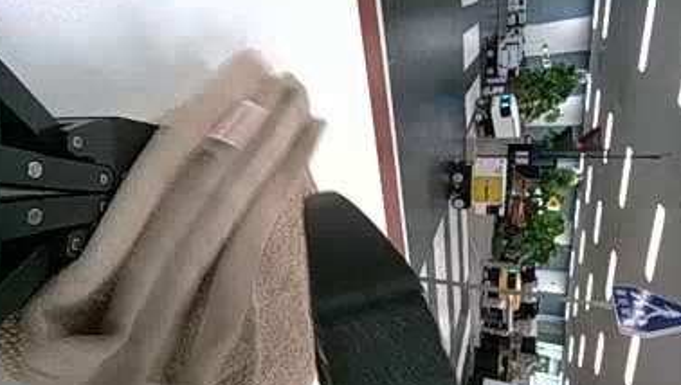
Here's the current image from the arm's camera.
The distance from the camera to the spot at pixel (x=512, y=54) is 308.9 in.
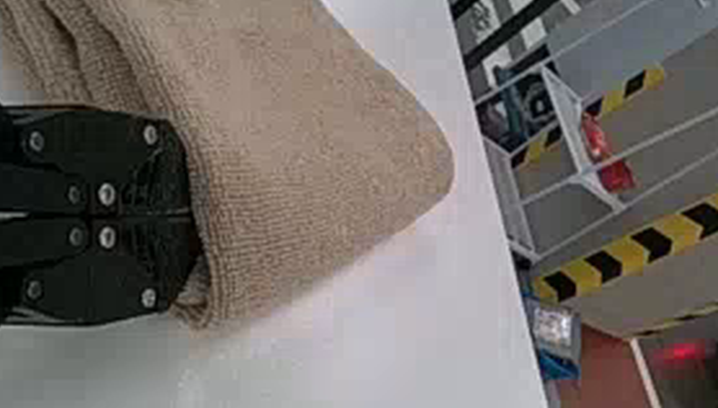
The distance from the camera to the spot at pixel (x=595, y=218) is 80.6 in.
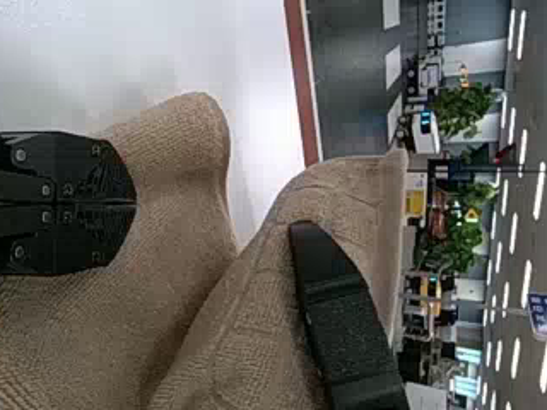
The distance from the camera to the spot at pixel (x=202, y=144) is 9.3 in.
